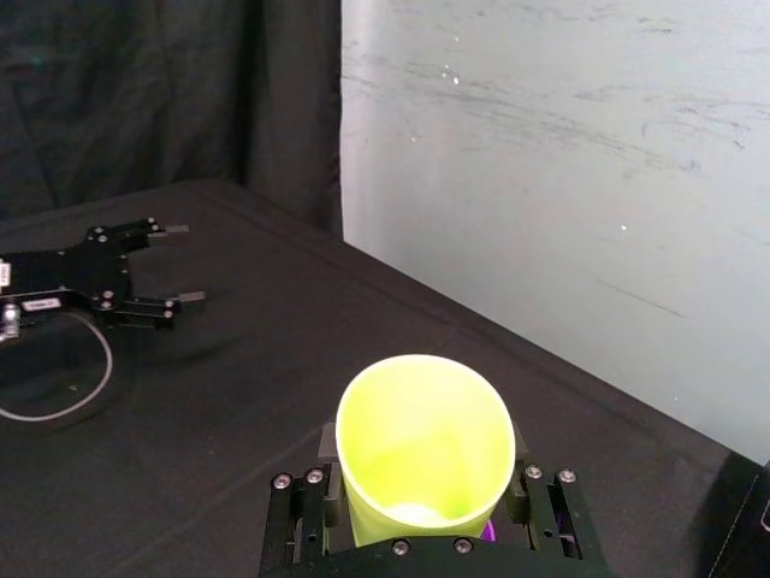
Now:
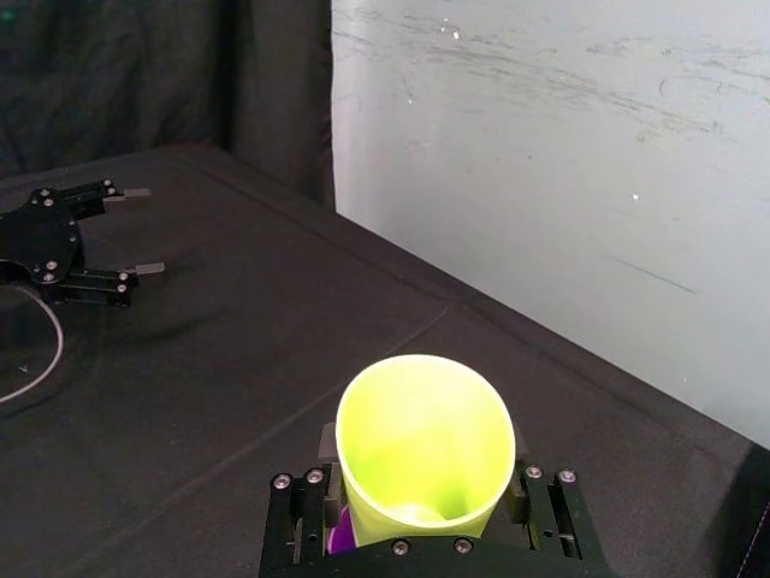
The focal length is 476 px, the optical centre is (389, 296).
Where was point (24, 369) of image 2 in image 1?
[74, 388]
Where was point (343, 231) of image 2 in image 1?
[354, 260]
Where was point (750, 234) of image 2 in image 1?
[728, 262]
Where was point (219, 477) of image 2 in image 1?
[254, 483]
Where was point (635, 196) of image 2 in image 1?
[623, 227]
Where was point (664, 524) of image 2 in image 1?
[652, 522]
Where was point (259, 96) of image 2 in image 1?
[272, 135]
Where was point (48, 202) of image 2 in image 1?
[102, 239]
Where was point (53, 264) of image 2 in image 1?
[109, 293]
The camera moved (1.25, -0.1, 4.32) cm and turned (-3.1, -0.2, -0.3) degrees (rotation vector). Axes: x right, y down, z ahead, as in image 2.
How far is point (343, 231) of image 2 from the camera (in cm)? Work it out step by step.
In image 1: (354, 260)
Lens distortion: small
Without the rotation = (354, 260) rotated by (3.1, 0.2, 0.3) degrees = (356, 234)
Parallax in x = 356 - 343 = 13 px
Pixels from centre = 356 - 389 = -33 px
Depth = (focal length · move right - pixels from centre · move ahead) / parallax = (476 · 1.25 - (-33) · 4.32) / 13 = (595 - (-142.56)) / 13 = 737.56 / 13 = 56.7 cm
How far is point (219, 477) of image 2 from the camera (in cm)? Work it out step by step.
In image 1: (254, 483)
Lens distortion: small
Without the rotation = (254, 483) rotated by (3.1, 0.2, 0.3) degrees = (257, 453)
Parallax in x = 257 - 219 = 38 px
Pixels from centre = 257 - 389 = -132 px
Depth = (focal length · move right - pixels from centre · move ahead) / parallax = (476 · 1.25 - (-132) · 4.32) / 38 = (595 - (-570.24)) / 38 = 1165.24 / 38 = 30.7 cm
